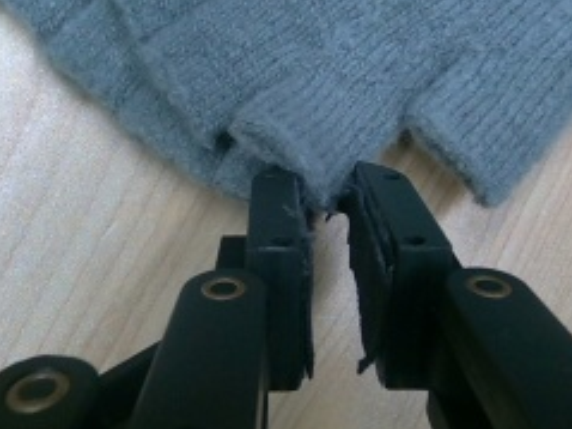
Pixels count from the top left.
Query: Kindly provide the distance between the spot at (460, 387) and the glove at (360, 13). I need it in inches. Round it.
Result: Approximately 3 inches.
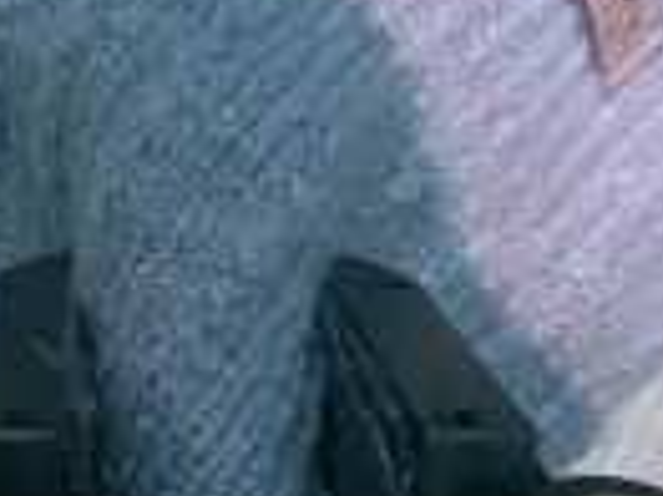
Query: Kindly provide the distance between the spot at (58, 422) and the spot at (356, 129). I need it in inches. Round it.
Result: Approximately 2 inches.
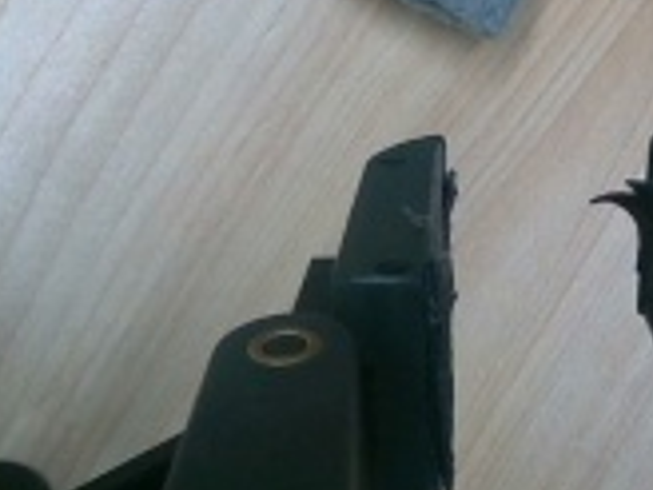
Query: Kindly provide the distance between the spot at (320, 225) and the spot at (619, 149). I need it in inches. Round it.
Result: Approximately 3 inches.
